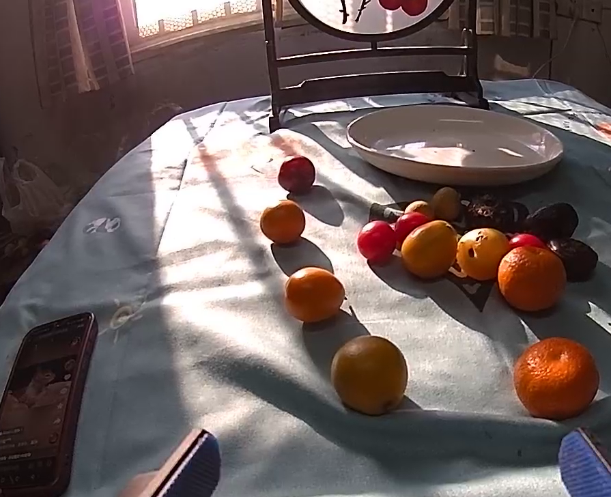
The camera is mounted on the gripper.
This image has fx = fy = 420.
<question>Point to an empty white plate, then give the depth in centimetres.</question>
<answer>[457, 143], 50.4 centimeters</answer>
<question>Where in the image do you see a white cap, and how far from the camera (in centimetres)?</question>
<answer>White cap not found.</answer>
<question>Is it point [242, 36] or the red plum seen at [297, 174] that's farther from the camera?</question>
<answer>Point [242, 36].</answer>
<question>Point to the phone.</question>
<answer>[41, 405]</answer>
